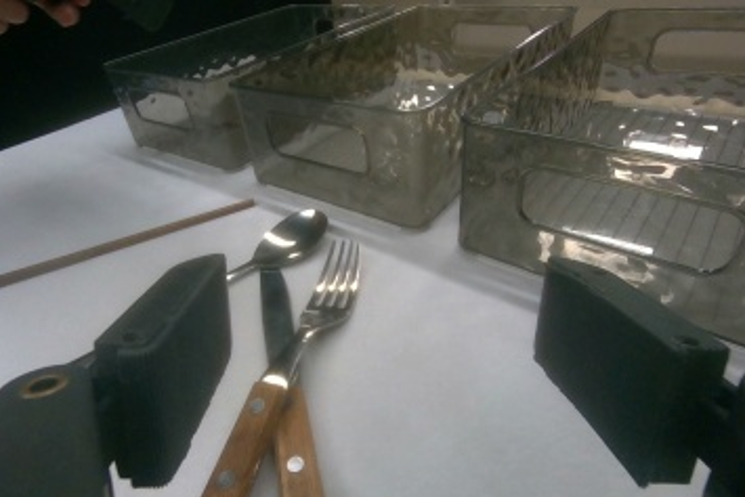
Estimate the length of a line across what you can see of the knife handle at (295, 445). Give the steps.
True size ≈ 1.3 cm
Edges: (276, 449), (313, 443)
Size in pixels = √((313 − 276)² + (449 − 443)²) = 37 px
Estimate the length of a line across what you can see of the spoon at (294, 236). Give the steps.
True size ≈ 5.9 cm
Edges: (248, 272), (323, 215)
Size in pixels = √((323 − 248)² + (272 − 215)²) = 94 px
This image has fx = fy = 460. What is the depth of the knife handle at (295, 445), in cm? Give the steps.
Distance = focal length × true size / size in pixels = 460 × 1.3 / 37 = 16.2 cm
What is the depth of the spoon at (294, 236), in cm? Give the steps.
Distance = focal length × true size / size in pixels = 460 × 5.9 / 94 = 28.9 cm
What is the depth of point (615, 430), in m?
0.077
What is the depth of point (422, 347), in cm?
21.0
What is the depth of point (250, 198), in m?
0.340
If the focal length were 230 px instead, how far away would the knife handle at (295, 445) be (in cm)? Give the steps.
Distance = focal length × true size / size in pixels = 230 × 1.3 / 37 = 8.1 cm
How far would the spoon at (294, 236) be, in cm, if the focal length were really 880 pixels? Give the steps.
Distance = focal length × true size / size in pixels = 880 × 5.9 / 94 = 55.2 cm
